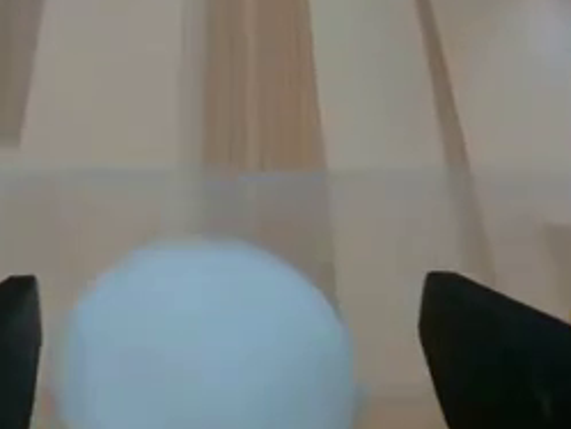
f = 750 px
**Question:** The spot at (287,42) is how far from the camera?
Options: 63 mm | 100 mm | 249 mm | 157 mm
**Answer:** 249 mm

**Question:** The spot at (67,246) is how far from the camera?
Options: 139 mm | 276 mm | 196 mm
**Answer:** 196 mm

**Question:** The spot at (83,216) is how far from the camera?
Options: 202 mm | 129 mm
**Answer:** 202 mm

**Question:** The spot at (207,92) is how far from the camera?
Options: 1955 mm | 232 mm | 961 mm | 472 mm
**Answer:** 232 mm

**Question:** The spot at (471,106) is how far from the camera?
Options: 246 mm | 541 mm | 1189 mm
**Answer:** 246 mm

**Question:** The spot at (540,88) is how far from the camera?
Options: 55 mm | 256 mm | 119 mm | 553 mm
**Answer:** 256 mm

